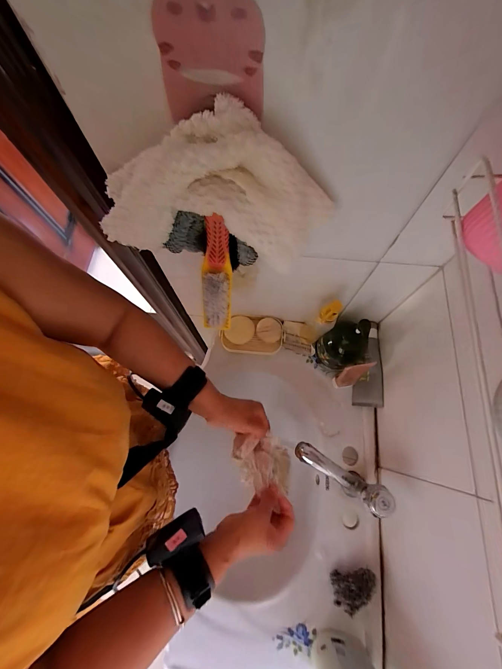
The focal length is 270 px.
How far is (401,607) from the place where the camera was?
0.405 meters

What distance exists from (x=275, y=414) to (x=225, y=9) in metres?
0.538

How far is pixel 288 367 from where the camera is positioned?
585 millimetres

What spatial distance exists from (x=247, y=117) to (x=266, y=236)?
8.7 cm

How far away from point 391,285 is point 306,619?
0.560 metres

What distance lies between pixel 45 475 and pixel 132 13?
0.321m

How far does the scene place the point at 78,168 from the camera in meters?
0.276

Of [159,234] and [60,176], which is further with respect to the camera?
[60,176]

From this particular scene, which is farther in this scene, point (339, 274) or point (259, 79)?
point (339, 274)

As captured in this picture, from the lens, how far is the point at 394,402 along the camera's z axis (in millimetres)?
489

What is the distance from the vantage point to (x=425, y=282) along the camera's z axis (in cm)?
40.5

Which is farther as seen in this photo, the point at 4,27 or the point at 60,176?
the point at 60,176

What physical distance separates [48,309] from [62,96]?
0.177 meters

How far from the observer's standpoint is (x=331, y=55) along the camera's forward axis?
194 mm

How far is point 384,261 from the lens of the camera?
37.9cm

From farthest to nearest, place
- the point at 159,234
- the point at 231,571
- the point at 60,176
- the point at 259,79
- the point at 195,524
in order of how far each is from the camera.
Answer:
the point at 231,571 > the point at 195,524 > the point at 60,176 > the point at 159,234 > the point at 259,79

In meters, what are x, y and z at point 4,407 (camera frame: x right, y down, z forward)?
(-0.168, 0.050, 0.185)

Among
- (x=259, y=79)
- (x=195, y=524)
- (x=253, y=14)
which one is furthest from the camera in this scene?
(x=195, y=524)

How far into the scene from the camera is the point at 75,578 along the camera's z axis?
0.216 meters

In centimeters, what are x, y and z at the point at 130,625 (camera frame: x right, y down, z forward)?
(-12.7, 30.7, 28.6)

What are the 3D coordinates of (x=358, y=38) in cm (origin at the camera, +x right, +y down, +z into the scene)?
(7.2, -19.9, 18.3)

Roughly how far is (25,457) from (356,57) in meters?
0.372

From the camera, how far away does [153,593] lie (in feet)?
1.014
